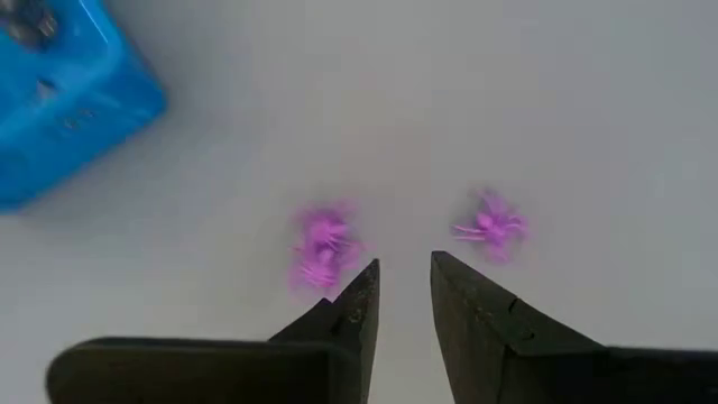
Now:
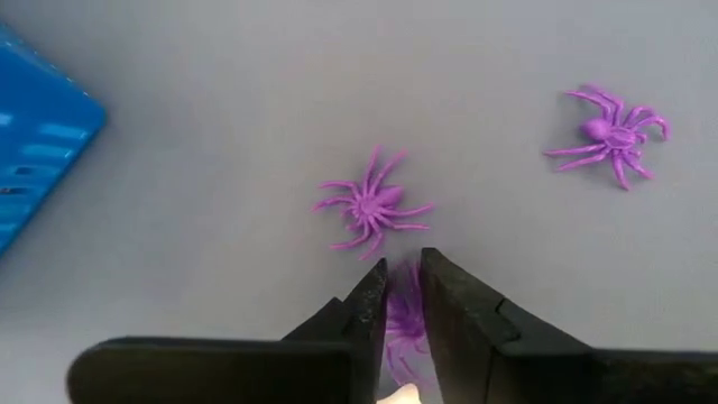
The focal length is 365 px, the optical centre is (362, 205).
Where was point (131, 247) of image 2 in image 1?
[153, 207]
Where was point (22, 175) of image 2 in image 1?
[97, 138]
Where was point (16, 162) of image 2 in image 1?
[99, 130]
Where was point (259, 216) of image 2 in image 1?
[249, 211]
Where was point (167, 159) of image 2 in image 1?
[197, 154]
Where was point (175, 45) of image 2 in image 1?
[227, 79]
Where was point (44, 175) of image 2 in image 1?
[108, 140]
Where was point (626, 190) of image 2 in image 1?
[494, 265]
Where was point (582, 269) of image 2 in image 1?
hidden
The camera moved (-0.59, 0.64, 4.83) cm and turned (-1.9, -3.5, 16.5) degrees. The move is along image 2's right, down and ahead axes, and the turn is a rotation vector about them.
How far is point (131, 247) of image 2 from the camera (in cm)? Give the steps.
Same point in image 1: (153, 207)
Lens distortion: small
Without the rotation = (153, 207) rotated by (1.9, 3.5, -16.5) degrees = (189, 249)
Shift in x = 189 - 131 = 58 px
Pixels from centre = 189 - 362 = -173 px
Depth = (focal length * move right - pixels from centre * move ahead) / shift = (365 * (-0.59) - (-173) * 4.83) / 58 = (-215.35 - (-835.59)) / 58 = 620.24 / 58 = 10.7 cm
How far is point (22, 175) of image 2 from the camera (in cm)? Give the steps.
Same point in image 1: (97, 138)
Lens distortion: small
Without the rotation = (97, 138) rotated by (1.9, 3.5, -16.5) degrees = (119, 201)
Shift in x = 119 - 22 = 97 px
Pixels from centre = 119 - 362 = -243 px
Depth = (focal length * move right - pixels from centre * move ahead) / shift = (365 * (-0.59) - (-243) * 4.83) / 97 = (-215.35 - (-1173.69)) / 97 = 958.34 / 97 = 9.9 cm
